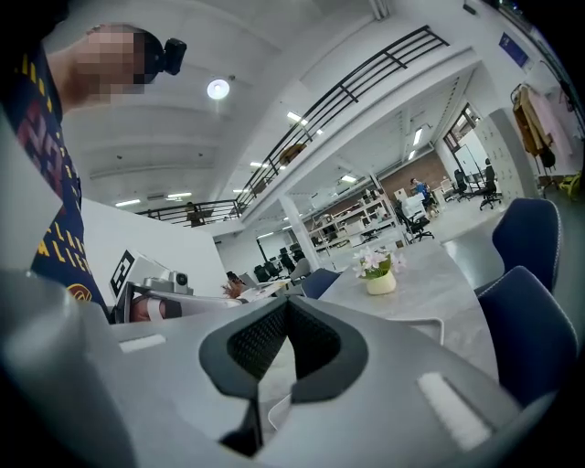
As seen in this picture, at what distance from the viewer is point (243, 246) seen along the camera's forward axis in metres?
6.215

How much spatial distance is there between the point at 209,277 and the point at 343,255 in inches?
130.20

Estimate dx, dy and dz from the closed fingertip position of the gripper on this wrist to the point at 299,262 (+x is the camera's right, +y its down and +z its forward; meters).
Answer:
(0.166, 0.486, 2.154)

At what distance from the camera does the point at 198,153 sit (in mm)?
4662

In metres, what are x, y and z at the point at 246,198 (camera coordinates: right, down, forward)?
(-1.801, -1.314, 5.526)

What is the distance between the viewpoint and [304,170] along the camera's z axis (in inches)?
121.12

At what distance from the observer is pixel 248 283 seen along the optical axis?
58.85 inches

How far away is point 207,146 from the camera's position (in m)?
4.639

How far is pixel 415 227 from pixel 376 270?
3.415m

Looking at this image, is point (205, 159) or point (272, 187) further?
point (205, 159)

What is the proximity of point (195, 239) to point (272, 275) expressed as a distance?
4.137 m

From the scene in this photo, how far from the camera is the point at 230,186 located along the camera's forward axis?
256.56 inches

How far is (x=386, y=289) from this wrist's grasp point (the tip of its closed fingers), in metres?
0.579

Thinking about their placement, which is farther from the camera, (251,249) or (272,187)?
(251,249)

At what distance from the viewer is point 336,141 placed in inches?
94.94

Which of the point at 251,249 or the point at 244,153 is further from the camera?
the point at 251,249

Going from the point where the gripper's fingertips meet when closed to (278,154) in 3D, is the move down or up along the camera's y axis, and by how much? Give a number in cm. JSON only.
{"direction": "up", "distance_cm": 230.1}

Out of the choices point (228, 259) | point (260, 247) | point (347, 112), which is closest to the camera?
point (347, 112)

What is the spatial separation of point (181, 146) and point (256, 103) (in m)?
3.188

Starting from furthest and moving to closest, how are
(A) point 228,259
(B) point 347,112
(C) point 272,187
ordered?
1. (A) point 228,259
2. (C) point 272,187
3. (B) point 347,112

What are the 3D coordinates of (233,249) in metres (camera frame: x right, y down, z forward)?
(-2.483, 0.826, 5.840)

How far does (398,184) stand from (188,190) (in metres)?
9.783

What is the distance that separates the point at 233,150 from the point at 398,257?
608.8 centimetres

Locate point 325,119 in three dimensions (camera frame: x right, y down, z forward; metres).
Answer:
(0.836, -2.575, 2.644)

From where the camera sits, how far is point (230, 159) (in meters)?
5.155

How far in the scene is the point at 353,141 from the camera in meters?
2.421

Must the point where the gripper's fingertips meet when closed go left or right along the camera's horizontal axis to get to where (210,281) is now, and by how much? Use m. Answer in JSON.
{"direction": "left", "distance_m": 1.639}
